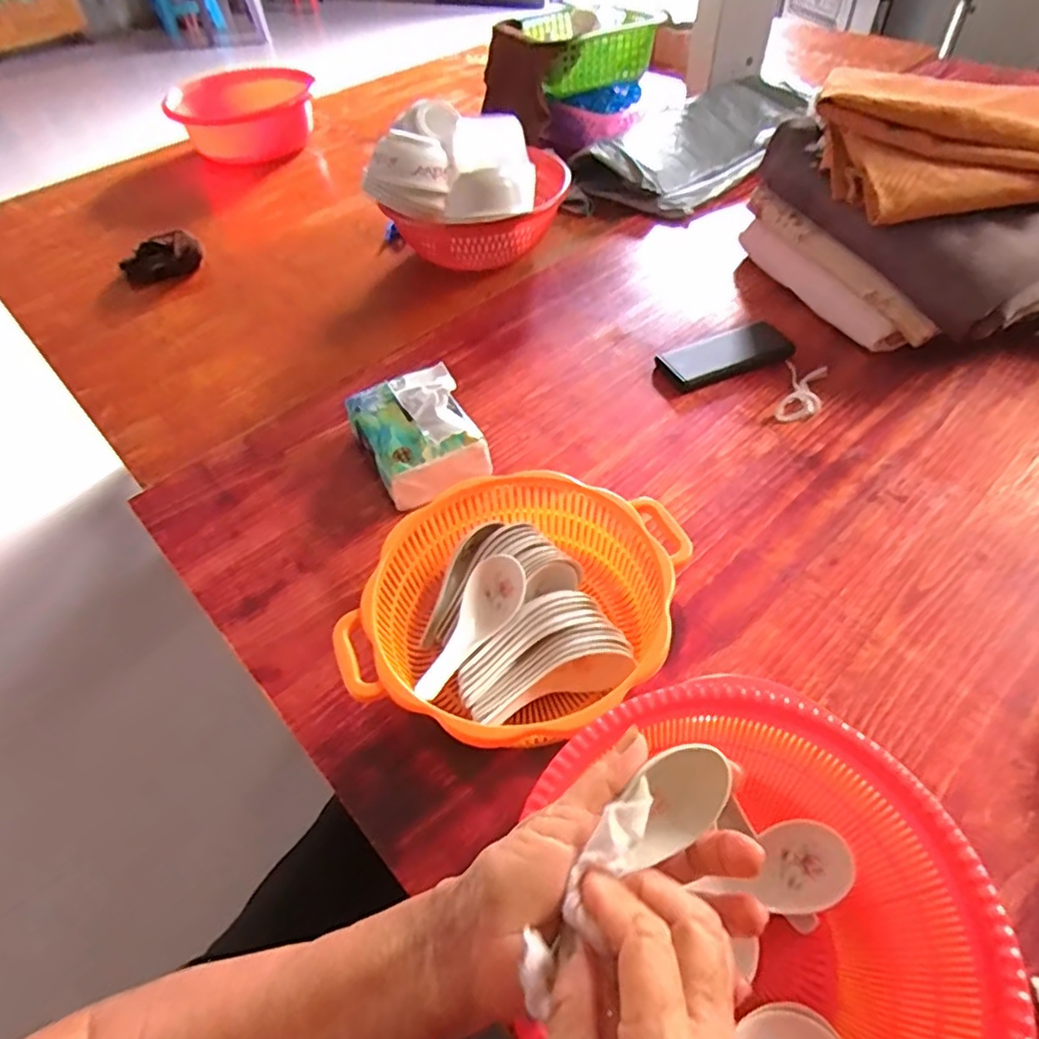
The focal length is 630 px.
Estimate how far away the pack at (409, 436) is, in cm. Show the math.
Edges: (392, 378), (443, 492)
Actual size across the line of sight ≈ 12.5 cm
Apparent size = √((443 − 392)² + (492 − 378)²) = 125 px
Depth = focal length × actual size ÷ apparent size = 630 × 12.5 ÷ 125 = 63.0 cm
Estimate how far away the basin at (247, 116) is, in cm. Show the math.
Edges: (162, 109), (312, 109)
Actual size across the line of sight ≈ 29.7 cm
Apparent size = 312 − 162 = 150 px
Depth = focal length × actual size ÷ apparent size = 630 × 29.7 ÷ 150 = 124.7 cm
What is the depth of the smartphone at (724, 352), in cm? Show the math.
Edges: (664, 374), (785, 336)
Actual size across the line of sight ≈ 14.6 cm
Apparent size = √((785 − 664)² + (374 − 336)²) = 127 px
Depth = focal length × actual size ÷ apparent size = 630 × 14.6 ÷ 127 = 72.4 cm
